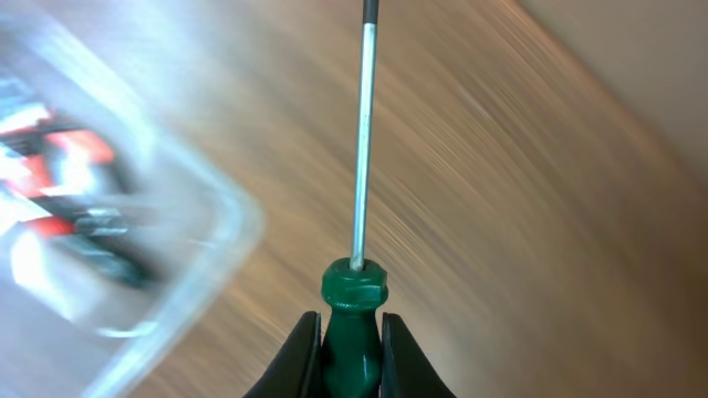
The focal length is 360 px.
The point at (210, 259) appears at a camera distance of 30 centimeters.
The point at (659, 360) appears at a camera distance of 35 centimeters.
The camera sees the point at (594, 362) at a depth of 34 centimeters.
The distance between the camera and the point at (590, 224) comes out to 35 centimeters.
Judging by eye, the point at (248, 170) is 31 centimeters from the camera.
